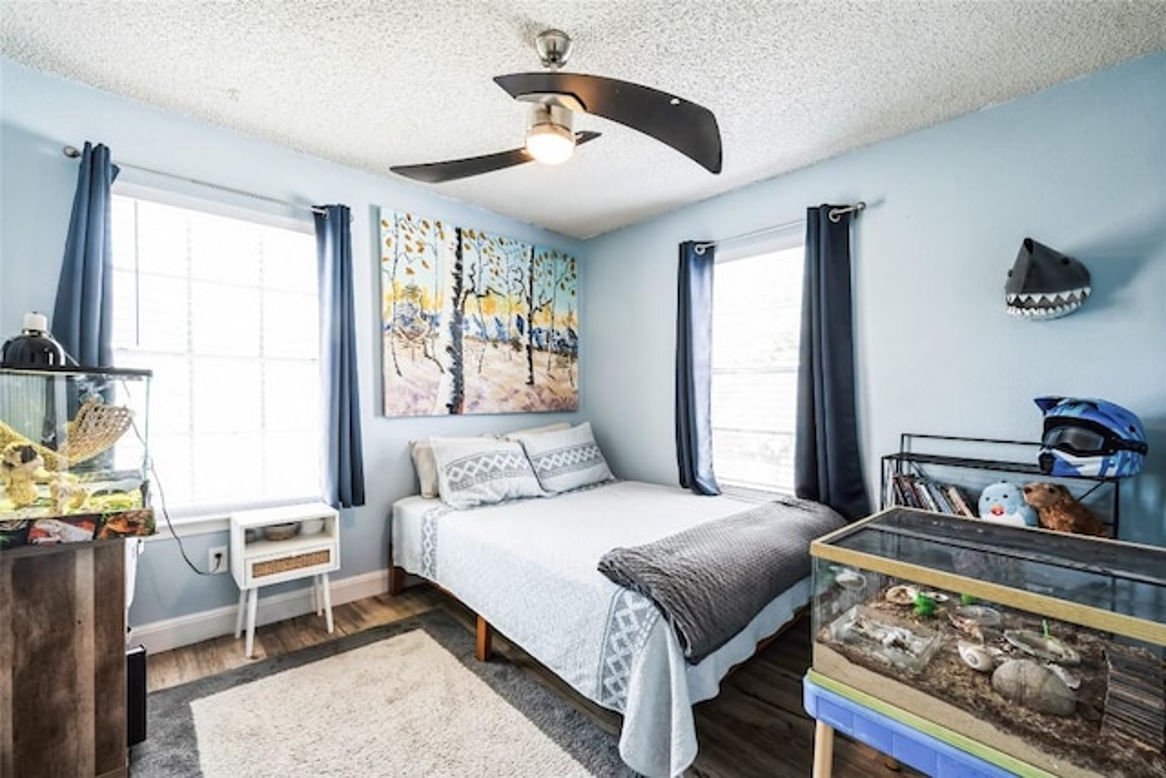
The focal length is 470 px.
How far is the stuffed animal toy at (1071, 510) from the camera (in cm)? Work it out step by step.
Opposite edges: (1024, 487), (1110, 536)
True span ≈ 36.8 cm
Span in the image = √((1110 - 1024)² + (536 - 487)²) = 99 px
Depth = focal length · true span / span in the image = 470 · 36.8 / 99 = 174.7 cm
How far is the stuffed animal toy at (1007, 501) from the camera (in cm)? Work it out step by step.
Opposite edges: (978, 513), (1035, 513)
True span ≈ 22.6 cm
Span in the image = 1035 - 978 = 57 px
Depth = focal length · true span / span in the image = 470 · 22.6 / 57 = 186.4 cm
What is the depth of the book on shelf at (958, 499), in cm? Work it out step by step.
Opposite edges: (949, 484), (968, 517)
True span ≈ 16.8 cm
Span in the image = √((968 - 949)² + (517 - 484)²) = 38 px
Depth = focal length · true span / span in the image = 470 · 16.8 / 38 = 207.8 cm
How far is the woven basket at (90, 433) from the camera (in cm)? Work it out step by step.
Opposite edges: (120, 405), (63, 464)
True span ≈ 24.8 cm
Span in the image = √((120 - 63)² + (464 - 405)²) = 82 px
Depth = focal length · true span / span in the image = 470 · 24.8 / 82 = 142.1 cm
